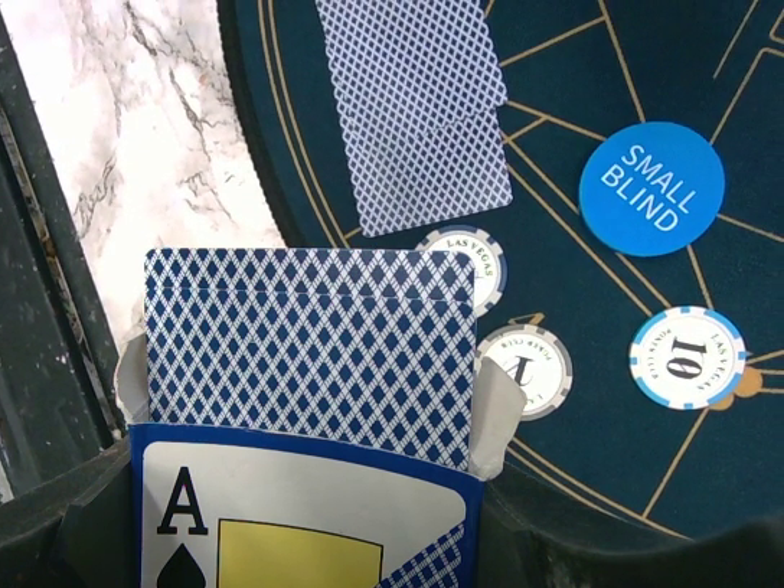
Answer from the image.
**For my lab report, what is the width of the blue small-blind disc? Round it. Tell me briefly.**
The blue small-blind disc: about 5 cm.

